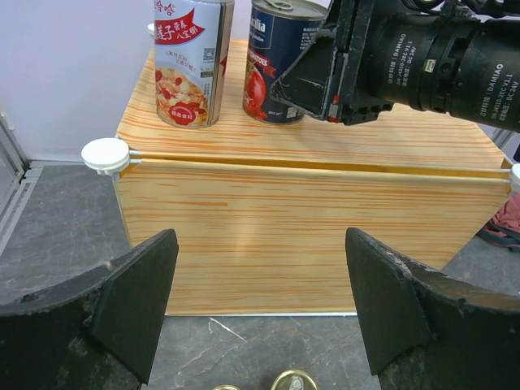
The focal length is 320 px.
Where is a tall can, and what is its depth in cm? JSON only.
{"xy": [192, 28], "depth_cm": 24.8}
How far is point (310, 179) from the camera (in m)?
0.29
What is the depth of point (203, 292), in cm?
43.3
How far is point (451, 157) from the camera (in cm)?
32.5
